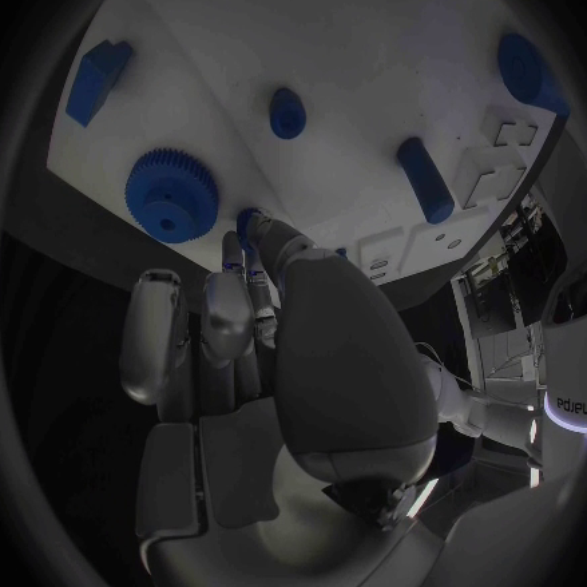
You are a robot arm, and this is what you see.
Input: How far is the short peg at (286, 111) away from the blue cylinder at (427, 179)?
Output: As the crow flies, the short peg at (286, 111) to the blue cylinder at (427, 179) is 0.069 metres.
Input: So how much further back is the point at (411, 290) than the short peg at (286, 111), then?
Output: The range offset of the point at (411, 290) beyond the short peg at (286, 111) is 0.361 metres.
Input: If you stretched a string from the point at (252, 182) straight to the point at (395, 133), how long would it be?
Output: Going straight from the point at (252, 182) to the point at (395, 133) covers 0.087 metres.
Input: How long would a straight line from the point at (380, 114) to the blue gear at (171, 194) be?
Output: As the crow flies, the point at (380, 114) to the blue gear at (171, 194) is 0.111 metres.
Input: Which one's further back, the point at (252, 182) or the blue gear at (171, 194)?
Output: Between the blue gear at (171, 194) and the point at (252, 182), the one that lies farther from the camera is the point at (252, 182).
Input: Need depth of the point at (353, 107) from the camera.
Output: The camera's distance to the point at (353, 107) comes out to 0.060 metres.
Input: Report the depth value at the blue cylinder at (427, 179).
Output: Looking through the camera, the blue cylinder at (427, 179) is about 0.065 metres away.
Input: Taking 0.07 metres as the threshold, is the point at (408, 181) beyond it from the camera? Answer yes or no.
Output: yes
